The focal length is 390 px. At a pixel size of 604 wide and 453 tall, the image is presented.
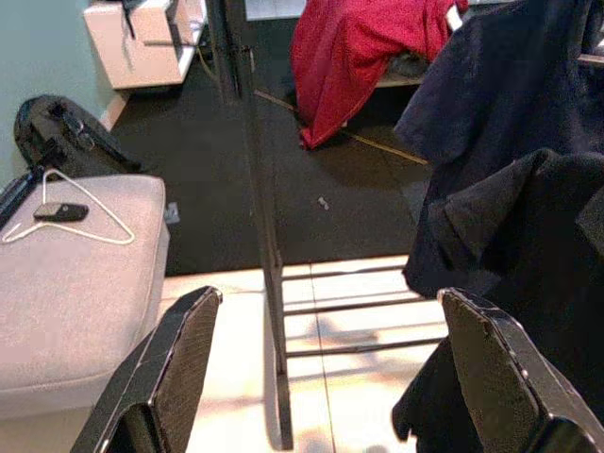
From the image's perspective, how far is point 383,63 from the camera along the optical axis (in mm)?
1447

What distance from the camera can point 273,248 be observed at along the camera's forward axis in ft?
1.89

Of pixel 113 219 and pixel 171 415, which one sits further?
pixel 113 219

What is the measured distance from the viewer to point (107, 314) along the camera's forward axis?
0.67m

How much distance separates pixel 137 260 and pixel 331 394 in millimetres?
539

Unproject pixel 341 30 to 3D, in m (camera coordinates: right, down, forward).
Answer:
(0.144, -0.744, 1.456)

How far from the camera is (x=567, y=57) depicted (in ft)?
1.48

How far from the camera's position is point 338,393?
35.80 inches

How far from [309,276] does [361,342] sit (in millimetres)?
222

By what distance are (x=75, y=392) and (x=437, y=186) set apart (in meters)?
0.67

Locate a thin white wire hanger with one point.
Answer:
[102,238]

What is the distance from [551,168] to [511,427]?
0.31m

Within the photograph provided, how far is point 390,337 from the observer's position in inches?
40.01

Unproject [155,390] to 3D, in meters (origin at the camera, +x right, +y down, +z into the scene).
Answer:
(-0.027, 0.030, 0.070)

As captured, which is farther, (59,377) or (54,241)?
(54,241)

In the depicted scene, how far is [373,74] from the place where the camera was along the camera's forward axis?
145.3 cm

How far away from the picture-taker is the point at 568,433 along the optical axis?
6.6 cm

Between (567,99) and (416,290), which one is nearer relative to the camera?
(567,99)
